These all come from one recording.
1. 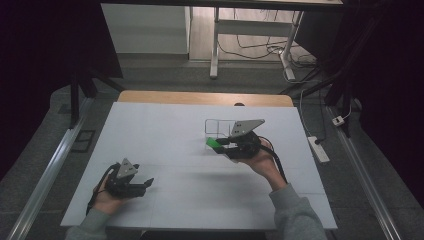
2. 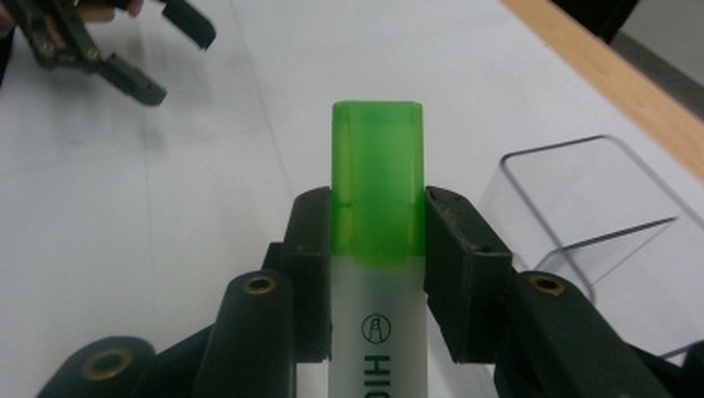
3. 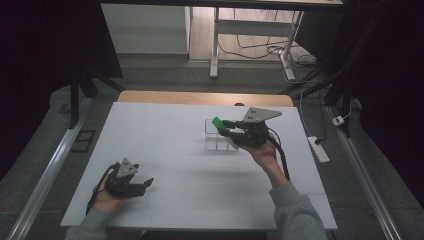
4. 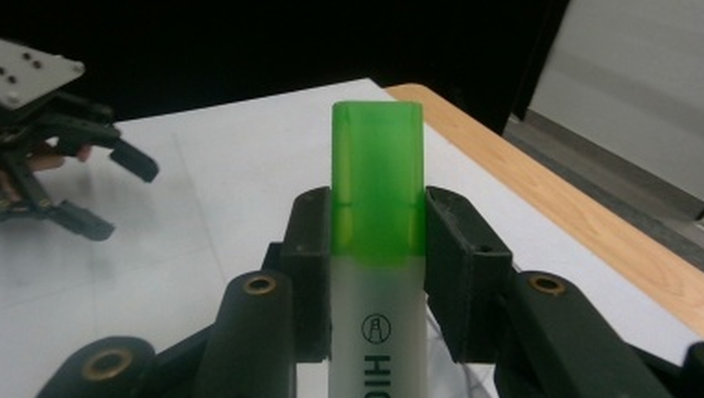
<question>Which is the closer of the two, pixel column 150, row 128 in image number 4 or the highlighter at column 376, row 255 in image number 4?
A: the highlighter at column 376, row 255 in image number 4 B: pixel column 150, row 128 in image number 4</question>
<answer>A</answer>
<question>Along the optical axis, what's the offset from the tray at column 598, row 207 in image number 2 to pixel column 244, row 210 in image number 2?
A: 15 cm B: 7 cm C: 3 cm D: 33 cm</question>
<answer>B</answer>
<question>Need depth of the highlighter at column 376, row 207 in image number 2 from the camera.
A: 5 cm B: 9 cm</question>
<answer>B</answer>
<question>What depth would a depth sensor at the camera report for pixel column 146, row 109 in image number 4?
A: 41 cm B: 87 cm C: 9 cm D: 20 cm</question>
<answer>B</answer>
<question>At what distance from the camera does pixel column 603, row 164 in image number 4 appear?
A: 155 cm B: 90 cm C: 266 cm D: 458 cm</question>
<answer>A</answer>
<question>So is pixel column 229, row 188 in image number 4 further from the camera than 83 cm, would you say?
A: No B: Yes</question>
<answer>A</answer>
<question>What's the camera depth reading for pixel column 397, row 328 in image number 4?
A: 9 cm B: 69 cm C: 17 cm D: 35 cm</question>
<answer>A</answer>
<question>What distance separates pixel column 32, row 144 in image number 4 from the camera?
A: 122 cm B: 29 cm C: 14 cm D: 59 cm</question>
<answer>B</answer>
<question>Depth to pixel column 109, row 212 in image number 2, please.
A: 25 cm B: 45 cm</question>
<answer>A</answer>
